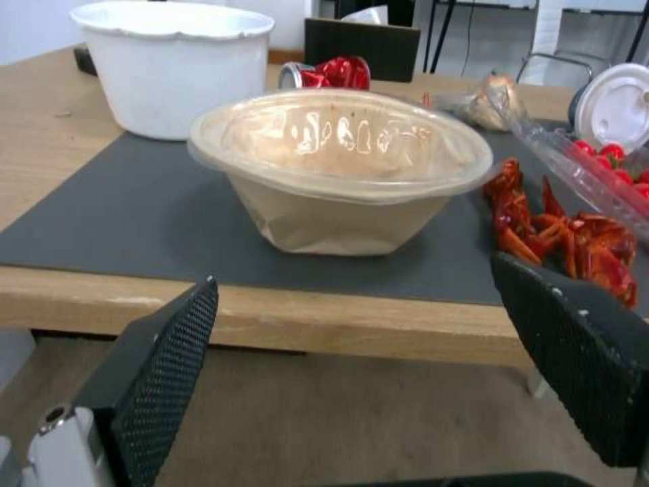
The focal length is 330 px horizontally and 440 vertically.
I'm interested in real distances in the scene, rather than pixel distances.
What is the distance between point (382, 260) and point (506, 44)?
296.7 cm

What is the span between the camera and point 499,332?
0.213m

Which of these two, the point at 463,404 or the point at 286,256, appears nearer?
the point at 286,256

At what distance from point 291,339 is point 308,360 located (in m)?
0.974

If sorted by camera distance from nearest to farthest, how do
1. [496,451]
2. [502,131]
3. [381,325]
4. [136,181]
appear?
[381,325] → [136,181] → [502,131] → [496,451]

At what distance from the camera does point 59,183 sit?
306 millimetres

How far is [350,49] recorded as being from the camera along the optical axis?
0.647 metres

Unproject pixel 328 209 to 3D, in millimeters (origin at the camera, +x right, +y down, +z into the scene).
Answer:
(3, -17, 206)

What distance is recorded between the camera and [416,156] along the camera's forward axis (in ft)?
0.903

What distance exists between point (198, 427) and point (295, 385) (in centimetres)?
30.8

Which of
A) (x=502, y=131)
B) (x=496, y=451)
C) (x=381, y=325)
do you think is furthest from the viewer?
(x=496, y=451)

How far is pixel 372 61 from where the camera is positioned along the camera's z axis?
2.166ft

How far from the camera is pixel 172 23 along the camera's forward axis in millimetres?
481

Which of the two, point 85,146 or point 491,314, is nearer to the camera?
point 491,314

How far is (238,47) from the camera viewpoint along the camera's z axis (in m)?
0.355

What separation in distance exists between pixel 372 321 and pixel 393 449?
0.889 m

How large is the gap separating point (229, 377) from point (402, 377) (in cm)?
58.9

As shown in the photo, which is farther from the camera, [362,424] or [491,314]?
[362,424]

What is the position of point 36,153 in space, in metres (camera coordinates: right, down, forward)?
(-0.302, -0.073, 0.342)

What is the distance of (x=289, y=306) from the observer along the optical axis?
0.716 ft

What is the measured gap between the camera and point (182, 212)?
0.931 ft

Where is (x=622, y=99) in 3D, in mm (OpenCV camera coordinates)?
(382, -140, 416)

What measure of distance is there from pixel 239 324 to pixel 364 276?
0.091 metres
